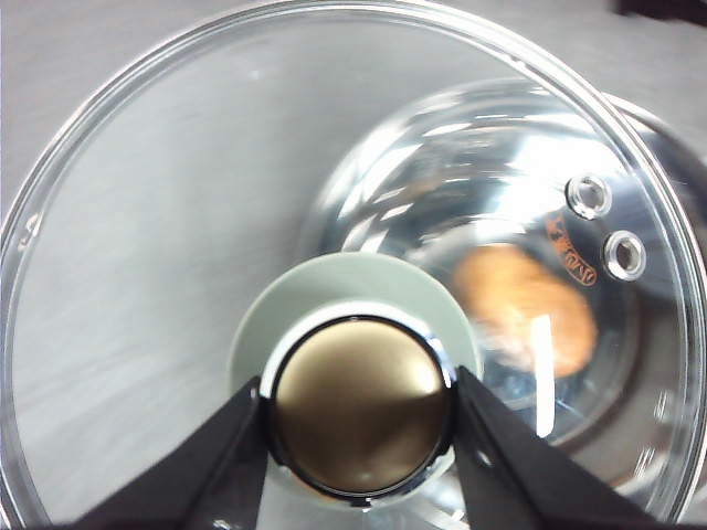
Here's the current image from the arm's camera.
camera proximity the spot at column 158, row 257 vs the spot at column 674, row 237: spot at column 674, row 237
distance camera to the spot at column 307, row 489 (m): 0.11
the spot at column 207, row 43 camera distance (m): 0.16
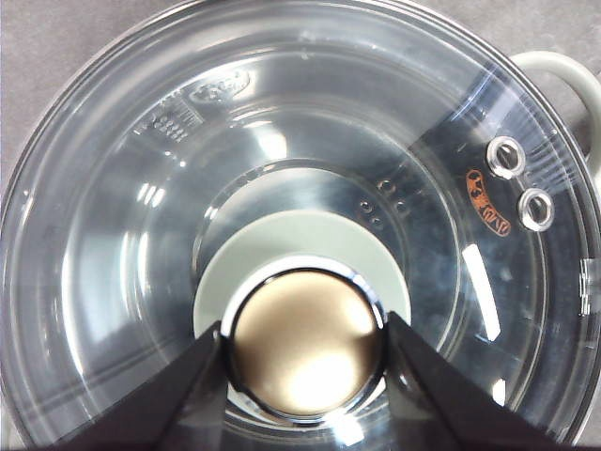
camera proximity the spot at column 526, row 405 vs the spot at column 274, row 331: spot at column 274, row 331
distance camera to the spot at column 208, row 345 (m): 0.10
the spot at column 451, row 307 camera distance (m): 0.26
